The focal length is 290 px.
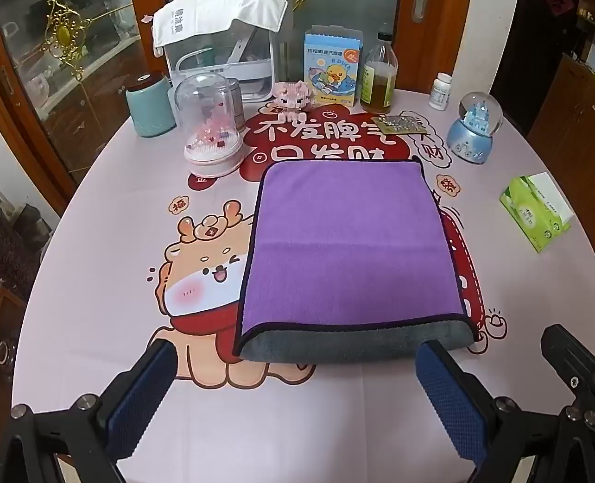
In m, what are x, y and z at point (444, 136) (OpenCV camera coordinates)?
(0.341, -0.249, 0.571)

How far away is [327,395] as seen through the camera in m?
0.277

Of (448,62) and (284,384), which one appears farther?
(448,62)

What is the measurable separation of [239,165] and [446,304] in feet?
1.309

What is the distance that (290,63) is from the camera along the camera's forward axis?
70.5 cm

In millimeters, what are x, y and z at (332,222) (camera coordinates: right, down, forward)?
(49, -28, 408)

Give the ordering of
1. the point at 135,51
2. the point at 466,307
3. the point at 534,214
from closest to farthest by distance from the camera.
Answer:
the point at 466,307 < the point at 534,214 < the point at 135,51

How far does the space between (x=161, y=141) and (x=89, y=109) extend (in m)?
1.264

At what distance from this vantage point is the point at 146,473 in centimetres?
20.9

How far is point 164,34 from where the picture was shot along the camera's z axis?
44.2 cm

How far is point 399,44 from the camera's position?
2.030ft

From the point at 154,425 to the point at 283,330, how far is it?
0.639ft

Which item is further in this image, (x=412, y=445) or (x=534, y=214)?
(x=534, y=214)

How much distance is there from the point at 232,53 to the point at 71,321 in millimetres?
604

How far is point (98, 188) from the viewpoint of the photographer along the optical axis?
18.70 inches

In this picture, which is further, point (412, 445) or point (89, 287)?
point (89, 287)

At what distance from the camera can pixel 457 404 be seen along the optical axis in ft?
0.231

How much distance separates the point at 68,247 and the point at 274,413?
445 mm

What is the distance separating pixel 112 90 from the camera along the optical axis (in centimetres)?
140.6

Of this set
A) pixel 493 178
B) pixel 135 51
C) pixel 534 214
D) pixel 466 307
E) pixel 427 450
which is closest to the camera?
pixel 427 450

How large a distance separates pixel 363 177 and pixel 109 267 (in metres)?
0.436

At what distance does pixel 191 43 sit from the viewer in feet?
1.686

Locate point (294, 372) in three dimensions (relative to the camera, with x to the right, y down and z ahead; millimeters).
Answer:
(-3, 144, 293)
